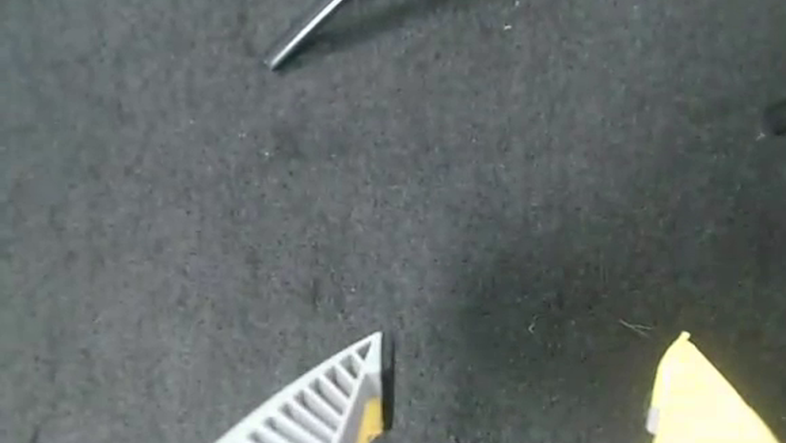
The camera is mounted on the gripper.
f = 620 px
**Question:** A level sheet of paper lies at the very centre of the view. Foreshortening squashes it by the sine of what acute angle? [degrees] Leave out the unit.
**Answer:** 84

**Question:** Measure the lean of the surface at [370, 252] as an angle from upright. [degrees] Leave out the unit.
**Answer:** 90

